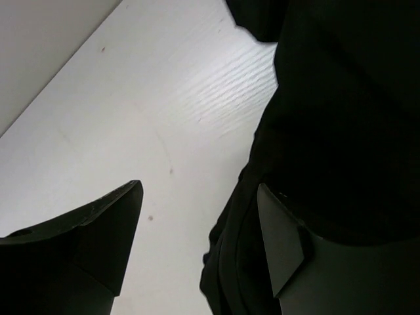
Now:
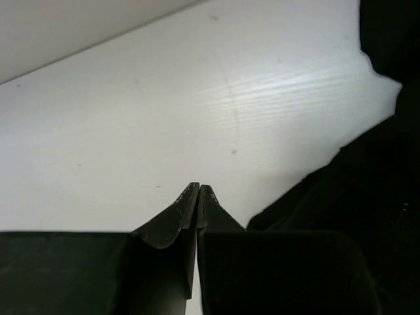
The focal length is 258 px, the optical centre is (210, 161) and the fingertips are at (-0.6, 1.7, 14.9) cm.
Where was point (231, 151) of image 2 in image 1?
[168, 171]
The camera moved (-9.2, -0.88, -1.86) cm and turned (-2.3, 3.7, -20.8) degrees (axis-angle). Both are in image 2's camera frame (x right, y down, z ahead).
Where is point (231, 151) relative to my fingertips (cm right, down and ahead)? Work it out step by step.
Same point in image 1: (168, 171)
Lens distortion: small
Without the rotation = (168, 171) rotated by (2.3, -3.7, 20.8) degrees = (152, 142)
Shift in x = 152 - 231 = -79 px
Pixels from centre = 152 - 210 = -58 px
Depth = (focal length × move right - pixels from centre × move ahead) / shift = (258 × (-9.2) - (-58) × (-1.86)) / (-79) = (-2373.6 - 107.88) / (-79) = -2481.48 / (-79) = 31.4 cm
Right of the camera = (x - centre x) × depth / focal length = (231 - 210) × 31.4 / 258 = 2.6 cm
Down from the camera = (y - centre y) × depth / focal length = (151 - 161) × 31.4 / 258 = -1.2 cm
From the fingertips = (right, down, depth) - fingertips = (2.6, -1.2, 31.4) - (-0.6, 1.7, 14.9) = (3.2, -2.9, 16.5) cm
Would the fingertips close on that exact spot? no
